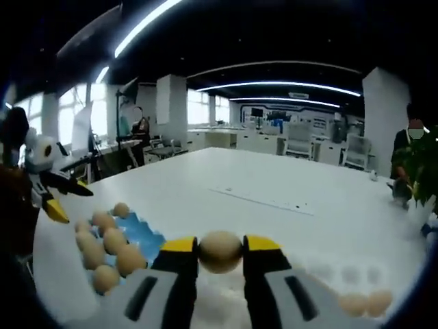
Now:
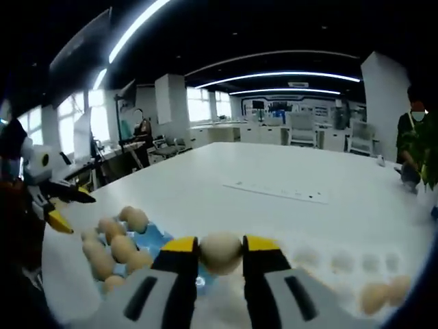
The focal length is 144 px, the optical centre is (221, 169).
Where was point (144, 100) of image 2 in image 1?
[144, 98]
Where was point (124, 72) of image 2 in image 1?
[128, 69]
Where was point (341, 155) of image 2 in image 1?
[335, 168]
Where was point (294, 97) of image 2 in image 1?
[294, 108]
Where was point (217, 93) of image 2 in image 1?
[217, 98]
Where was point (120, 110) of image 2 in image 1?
[120, 106]
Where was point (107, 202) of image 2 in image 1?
[102, 197]
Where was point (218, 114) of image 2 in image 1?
[217, 118]
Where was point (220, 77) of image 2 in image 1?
[222, 82]
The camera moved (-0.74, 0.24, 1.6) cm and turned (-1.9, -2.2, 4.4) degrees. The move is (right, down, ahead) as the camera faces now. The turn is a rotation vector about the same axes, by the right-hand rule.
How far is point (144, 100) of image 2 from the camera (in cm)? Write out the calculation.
Same point in image 1: (144, 98)
Lens distortion: too large to triangulate
Depth by eye ≈ 400.9 cm
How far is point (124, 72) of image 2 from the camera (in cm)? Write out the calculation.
Same point in image 1: (128, 69)
Lens distortion: too large to triangulate
Depth by eye ≈ 262.3 cm
